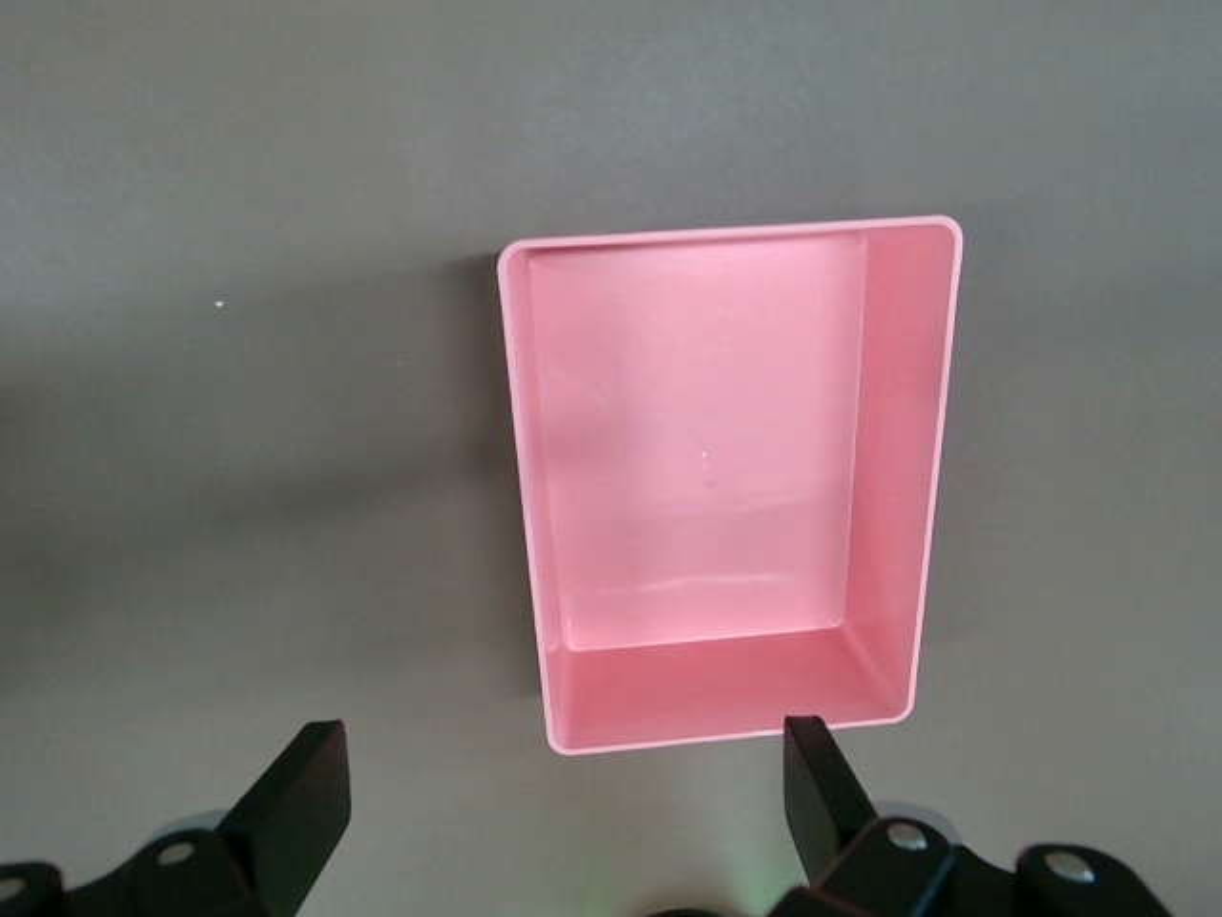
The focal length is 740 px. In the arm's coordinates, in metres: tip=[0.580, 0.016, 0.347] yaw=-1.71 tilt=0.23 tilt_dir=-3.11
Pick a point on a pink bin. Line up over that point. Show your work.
Pink bin: at (716, 480)
Where the gripper would land: (572, 377)
Gap right in the picture ≈ 0.100 m
Gap up in the picture ≈ -0.077 m
Picture right, in the arm's axes = (cos(yaw), sin(yaw)) = (cos(-1.71), sin(-1.71)) = (-0.139, -0.990)
Picture up, in the arm's axes = (-sin(yaw), cos(yaw)) = (0.990, -0.139)
Move = gap right × picture right + gap up × picture up = 0.100 × (-0.139, -0.990) + (-0.077) × (0.990, -0.139) = (-0.090, -0.088) m
Target = tip + move = (0.580, 0.016) + (-0.090, -0.088) = (0.490, -0.072) m
Length of the move = √((-0.090)² + (-0.088)²) = 0.126 m
Lined up before the move (within 0.02 m)? 0.126 ≥ 0.02, so no
